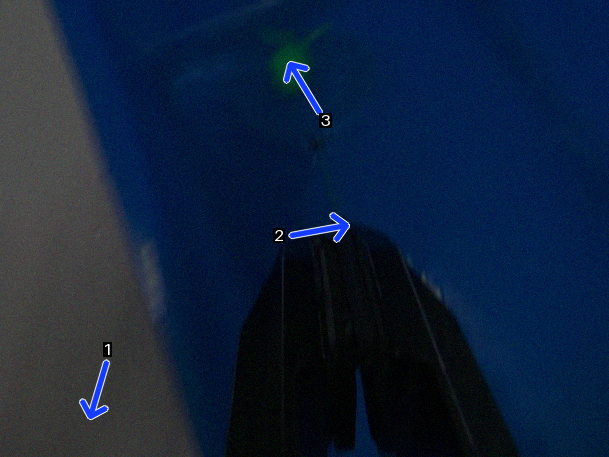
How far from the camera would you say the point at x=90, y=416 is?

13.0 cm.

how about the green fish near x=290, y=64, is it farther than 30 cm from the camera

No.

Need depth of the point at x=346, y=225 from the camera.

8.4 cm.

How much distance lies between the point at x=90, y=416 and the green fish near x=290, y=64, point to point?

16.1 cm.

